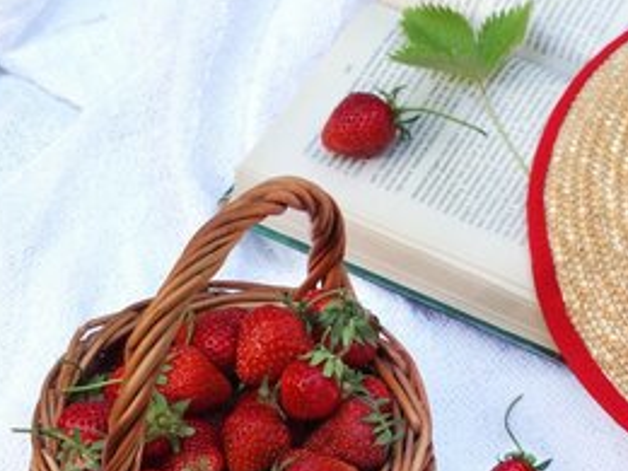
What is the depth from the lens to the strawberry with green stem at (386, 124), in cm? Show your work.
Edges: (325, 151), (466, 121)
Actual size parallel to the image plane ≈ 7.4 cm
Size in the image = sqrt((466 - 325)^2 + (151 - 121)^2) = 144 px
Focal length ≈ 3190 px
Distance = focal length * actual size / size in the image = 3190 * 7.4 / 144 = 163.9 cm
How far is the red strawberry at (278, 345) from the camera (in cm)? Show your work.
Edges: (272, 304), (272, 382)
Actual size parallel to the image plane ≈ 3.5 cm
Size in the image = 382 - 304 = 78 px
Distance = focal length * actual size / size in the image = 3190 * 3.5 / 78 = 143.1 cm
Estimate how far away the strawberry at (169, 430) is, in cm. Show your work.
Edges: (157, 391), (157, 461)
Actual size parallel to the image plane ≈ 3.1 cm
Size in the image = 461 - 391 = 70 px
Distance = focal length * actual size / size in the image = 3190 * 3.1 / 70 = 141.3 cm
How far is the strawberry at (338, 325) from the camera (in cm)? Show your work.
Edges: (309, 295), (374, 361)
Actual size parallel to the image plane ≈ 4.2 cm
Size in the image = sqrt((374 - 309)^2 + (361 - 295)^2) = 93 px
Distance = focal length * actual size / size in the image = 3190 * 4.2 / 93 = 144.1 cm
